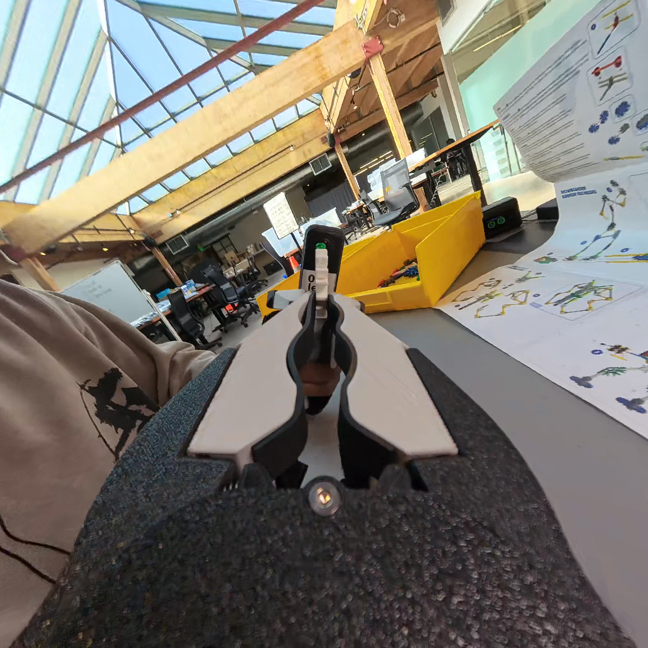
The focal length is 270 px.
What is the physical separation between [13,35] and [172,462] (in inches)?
247.79

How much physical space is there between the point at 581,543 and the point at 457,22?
6839 mm

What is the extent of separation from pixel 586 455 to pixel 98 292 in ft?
12.02

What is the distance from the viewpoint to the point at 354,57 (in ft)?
14.15

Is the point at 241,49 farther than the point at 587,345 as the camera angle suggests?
Yes

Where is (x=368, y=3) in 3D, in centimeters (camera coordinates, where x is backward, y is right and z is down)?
(-376.8, 61.5, -444.6)

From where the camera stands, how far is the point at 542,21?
3.40 meters

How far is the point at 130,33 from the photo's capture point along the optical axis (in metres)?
4.25

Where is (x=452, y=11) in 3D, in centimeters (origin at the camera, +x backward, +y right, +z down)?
(-436.4, 206.7, -500.8)

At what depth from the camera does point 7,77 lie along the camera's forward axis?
367.4 centimetres

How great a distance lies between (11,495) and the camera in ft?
0.67

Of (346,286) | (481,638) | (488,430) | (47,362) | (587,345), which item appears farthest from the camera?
(346,286)

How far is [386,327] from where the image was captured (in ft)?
1.44

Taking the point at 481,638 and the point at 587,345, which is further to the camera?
the point at 587,345

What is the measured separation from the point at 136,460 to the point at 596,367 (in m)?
0.29

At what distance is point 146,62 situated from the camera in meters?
4.67

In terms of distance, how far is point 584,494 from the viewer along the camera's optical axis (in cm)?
14.8

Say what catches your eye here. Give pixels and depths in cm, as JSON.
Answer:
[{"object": "instruction sheet", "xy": [561, 298], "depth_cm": 29.8}, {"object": "yellow bin", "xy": [449, 259], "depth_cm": 45.0}]
